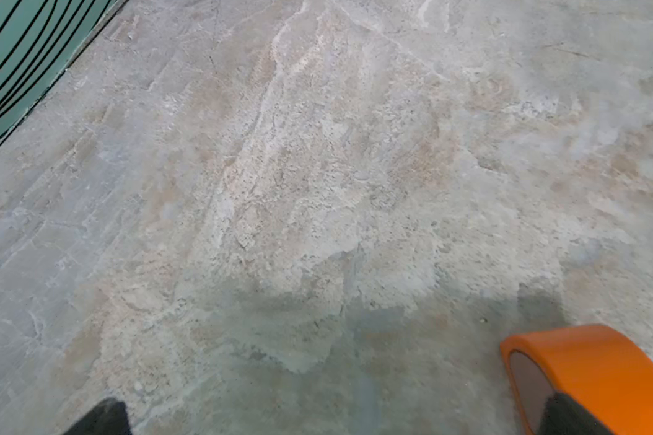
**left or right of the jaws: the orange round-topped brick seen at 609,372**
Right

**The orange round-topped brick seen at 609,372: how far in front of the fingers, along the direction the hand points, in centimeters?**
2.5 centimeters

